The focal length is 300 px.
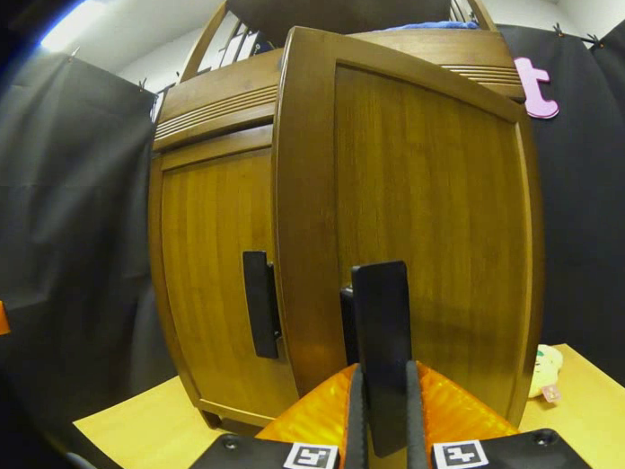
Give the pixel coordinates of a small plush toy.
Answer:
[545, 371]

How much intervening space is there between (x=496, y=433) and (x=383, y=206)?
152 millimetres

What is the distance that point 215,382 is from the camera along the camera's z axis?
0.41m

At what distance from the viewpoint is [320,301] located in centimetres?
15.2

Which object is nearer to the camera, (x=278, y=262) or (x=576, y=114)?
(x=278, y=262)

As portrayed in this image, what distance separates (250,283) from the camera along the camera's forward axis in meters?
0.32

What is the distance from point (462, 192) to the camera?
0.20 m

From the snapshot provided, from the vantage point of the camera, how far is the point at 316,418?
0.09 meters

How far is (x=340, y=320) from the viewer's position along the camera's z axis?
156 millimetres

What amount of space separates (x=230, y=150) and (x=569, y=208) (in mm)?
960

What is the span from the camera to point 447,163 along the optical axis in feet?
0.64

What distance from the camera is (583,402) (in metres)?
0.32

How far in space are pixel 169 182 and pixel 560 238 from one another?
104.0 cm

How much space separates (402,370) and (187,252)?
0.36 metres

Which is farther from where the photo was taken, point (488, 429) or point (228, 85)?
point (228, 85)

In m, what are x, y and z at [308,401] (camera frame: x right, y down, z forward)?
(-0.006, 0.078, 0.103)

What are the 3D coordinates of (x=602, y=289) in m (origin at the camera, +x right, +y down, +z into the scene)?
(0.920, 0.206, 0.562)

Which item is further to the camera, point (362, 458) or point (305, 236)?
point (305, 236)
